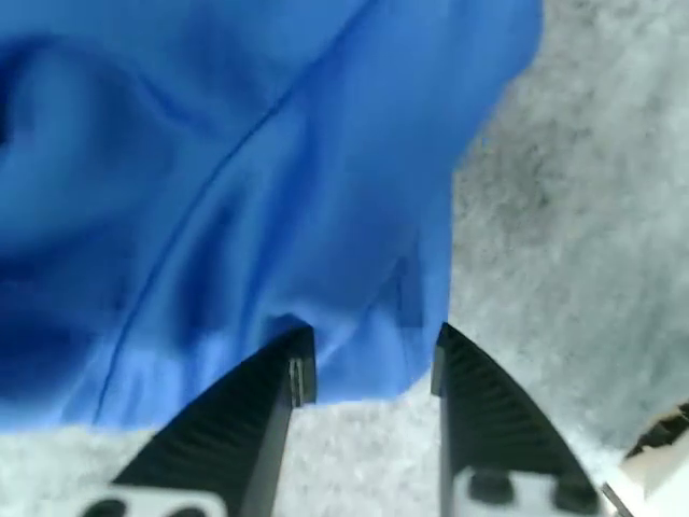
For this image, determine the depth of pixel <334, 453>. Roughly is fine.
about 16 cm
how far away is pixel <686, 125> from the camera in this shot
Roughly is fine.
about 12 cm
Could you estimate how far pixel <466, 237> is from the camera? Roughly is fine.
about 13 cm
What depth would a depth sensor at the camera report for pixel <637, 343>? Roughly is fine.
about 17 cm
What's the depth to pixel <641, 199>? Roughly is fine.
about 13 cm
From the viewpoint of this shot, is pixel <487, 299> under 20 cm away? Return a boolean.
true
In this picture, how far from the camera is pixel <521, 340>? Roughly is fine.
about 15 cm
